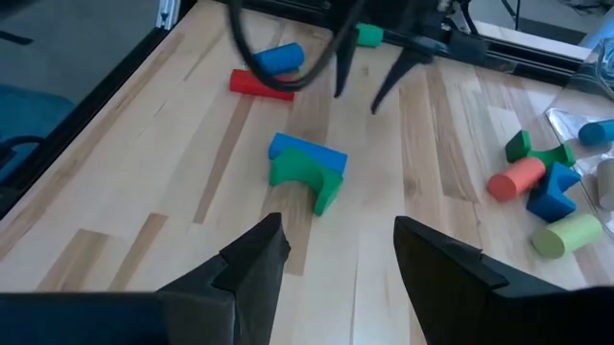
I need to move sideways to line up with the blue block at pixel 551,205, and the move is 23.2 cm to the right.
The sideways correction needed to align the end effector with the light green cylinder at pixel 577,230 is 23.7 cm to the right.
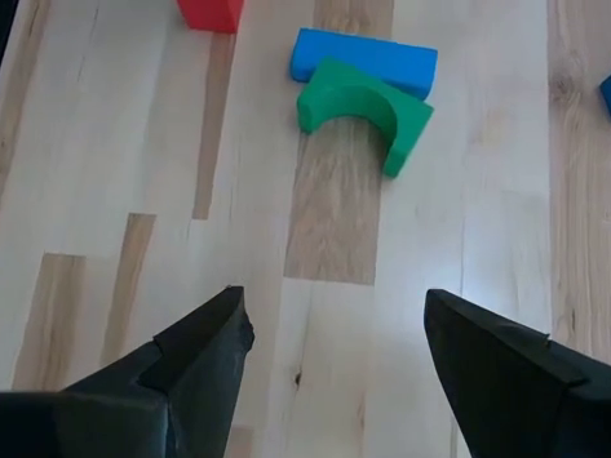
I need to move sideways to line up with the blue block at pixel 401,63, and the move is 4.1 cm to the right.
